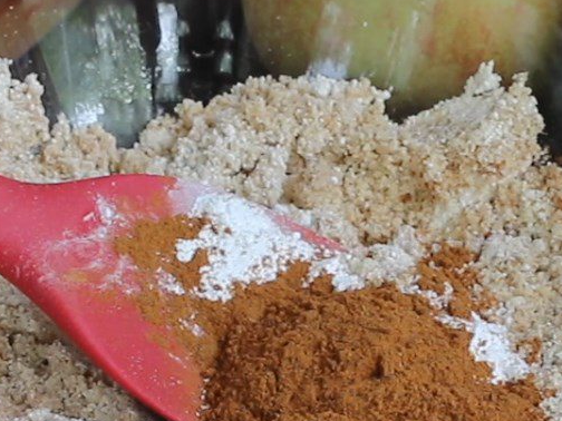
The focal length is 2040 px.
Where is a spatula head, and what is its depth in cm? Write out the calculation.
Location: (119, 284)
Edge pixels: (113, 177), (155, 411)
Size in the image = sqrt((155 - 113)^2 + (411 - 177)^2) = 238 px
Real size ≈ 4.9 cm
Depth = focal length * real size / size in the image = 2040 * 4.9 / 238 = 42.0 cm
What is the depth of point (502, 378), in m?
0.409
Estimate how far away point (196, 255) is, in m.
0.427
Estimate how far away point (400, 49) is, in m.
0.467
